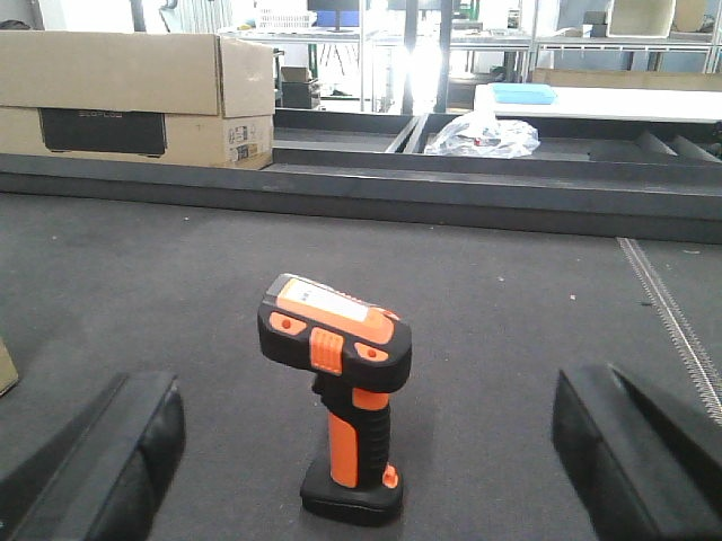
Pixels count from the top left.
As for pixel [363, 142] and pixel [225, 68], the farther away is pixel [363, 142].
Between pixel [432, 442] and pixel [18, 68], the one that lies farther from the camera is pixel [18, 68].
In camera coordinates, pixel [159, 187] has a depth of 40.7 inches.
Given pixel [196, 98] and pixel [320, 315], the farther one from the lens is pixel [196, 98].
